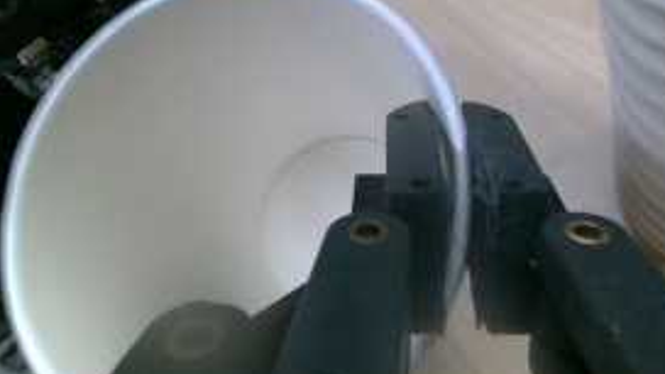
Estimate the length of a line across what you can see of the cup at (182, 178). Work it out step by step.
Actual size: about 9.0 cm
Edges: (2, 230), (456, 100)
Size in the image = sqrt((456 - 2)^2 + (230 - 100)^2) = 472 px
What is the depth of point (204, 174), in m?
0.16
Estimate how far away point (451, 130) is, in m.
0.09
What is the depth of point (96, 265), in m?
0.11
